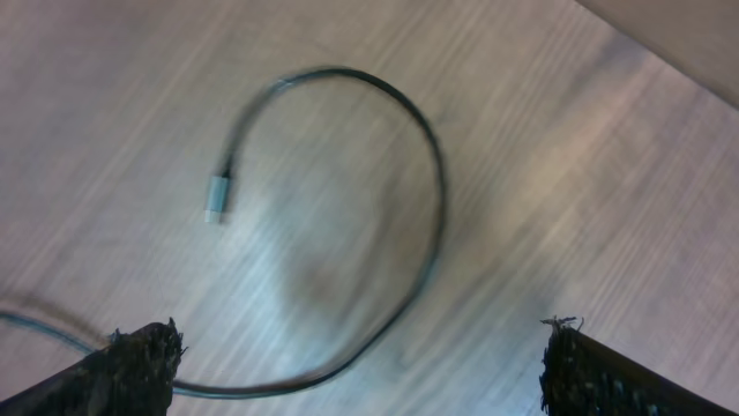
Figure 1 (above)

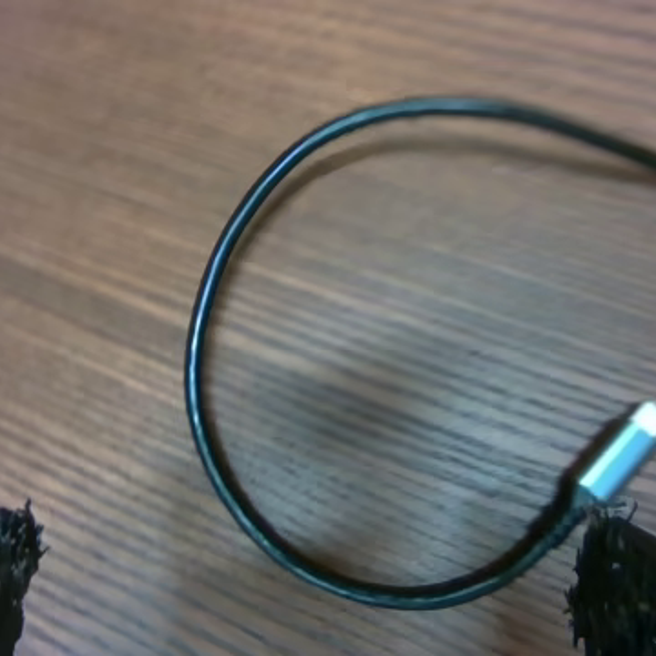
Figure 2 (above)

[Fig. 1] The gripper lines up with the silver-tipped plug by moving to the left.
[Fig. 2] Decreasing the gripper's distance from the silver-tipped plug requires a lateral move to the right.
